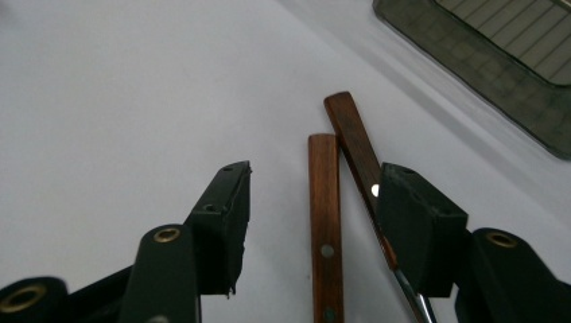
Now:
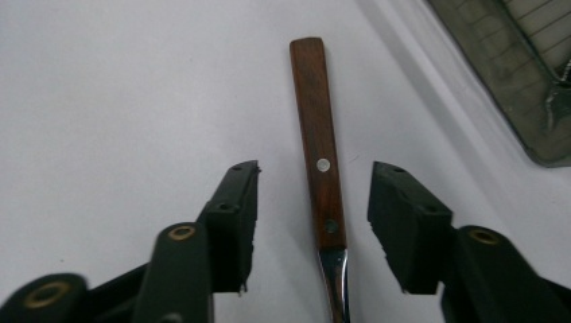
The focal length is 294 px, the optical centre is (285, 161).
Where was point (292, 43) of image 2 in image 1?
[326, 100]
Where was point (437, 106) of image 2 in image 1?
[458, 127]
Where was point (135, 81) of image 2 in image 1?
[202, 151]
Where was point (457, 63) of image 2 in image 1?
[463, 91]
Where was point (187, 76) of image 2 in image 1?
[245, 140]
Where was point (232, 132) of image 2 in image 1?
[290, 179]
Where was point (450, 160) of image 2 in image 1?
[484, 169]
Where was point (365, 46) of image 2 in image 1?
[384, 92]
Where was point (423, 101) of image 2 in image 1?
[445, 125]
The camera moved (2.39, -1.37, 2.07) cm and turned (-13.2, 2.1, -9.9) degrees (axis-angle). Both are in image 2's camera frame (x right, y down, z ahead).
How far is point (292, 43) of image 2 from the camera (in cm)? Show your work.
In image 1: (326, 100)
Lens distortion: small
Corrected for the turn = (326, 100) rotated by (13.2, -2.1, 9.9) degrees = (334, 33)
Shift in x = 334 - 292 = 42 px
Pixels from centre = 334 - 285 = 49 px
Depth = (focal length * move right - pixels from centre * move ahead) / shift = (294 * 2.39 - 49 * 2.07) / 42 = (702.66 - 101.43) / 42 = 601.23 / 42 = 14.3 cm
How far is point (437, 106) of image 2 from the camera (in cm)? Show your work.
In image 1: (458, 127)
Lens distortion: small
Corrected for the turn = (458, 127) rotated by (13.2, -2.1, 9.9) degrees = (460, 88)
Shift in x = 460 - 437 = 23 px
Pixels from centre = 460 - 285 = 175 px
Depth = (focal length * move right - pixels from centre * move ahead) / shift = (294 * 2.39 - 175 * 2.07) / 23 = (702.66 - 362.25) / 23 = 340.41 / 23 = 14.8 cm
